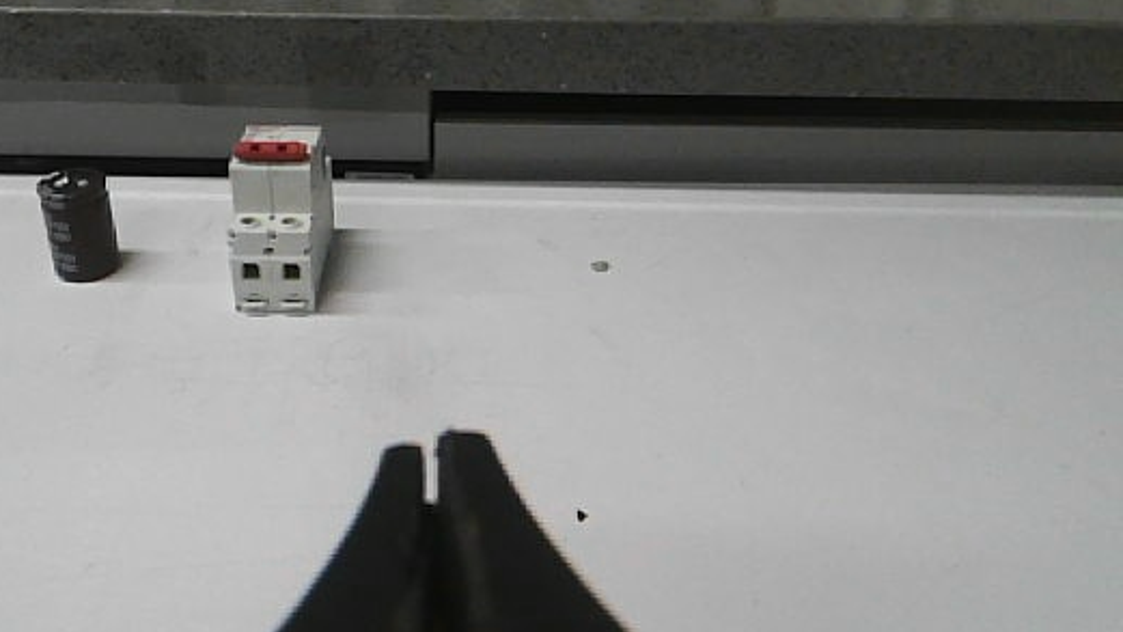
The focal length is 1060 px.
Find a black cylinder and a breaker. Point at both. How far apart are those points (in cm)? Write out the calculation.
Black cylinder: pixel (76, 208), depth ≈ 47.6 cm
Breaker: pixel (276, 171), depth ≈ 45.2 cm
Difference in the image plane ≈ 9.4 cm
Depth difference = 47.6 − 45.2 = 2.4 cm
Distance = √(difference in the image plane² + depth difference²) = √(9.4² + 2.4²) = 9.7 cm
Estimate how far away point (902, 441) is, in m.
0.39
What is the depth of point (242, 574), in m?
0.34
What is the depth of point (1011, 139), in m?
0.57
